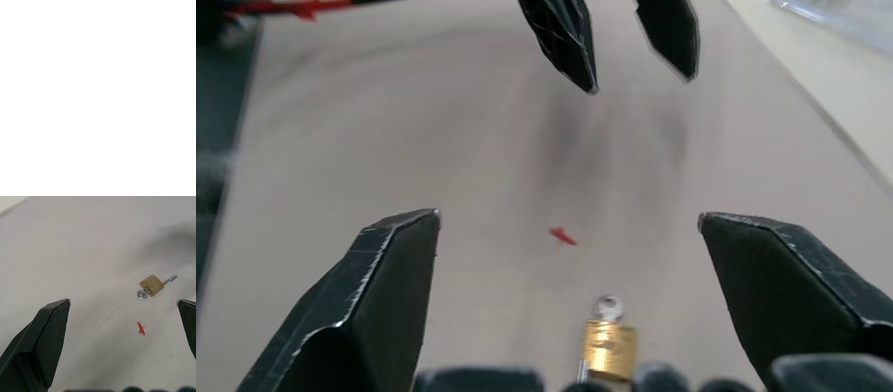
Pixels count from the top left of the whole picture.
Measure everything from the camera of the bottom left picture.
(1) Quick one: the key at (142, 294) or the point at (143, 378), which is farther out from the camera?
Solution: The key at (142, 294)
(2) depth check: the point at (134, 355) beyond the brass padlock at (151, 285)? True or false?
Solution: False
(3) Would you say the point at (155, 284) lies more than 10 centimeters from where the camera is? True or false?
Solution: True
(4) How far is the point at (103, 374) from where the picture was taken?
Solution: Approx. 12.9 centimeters
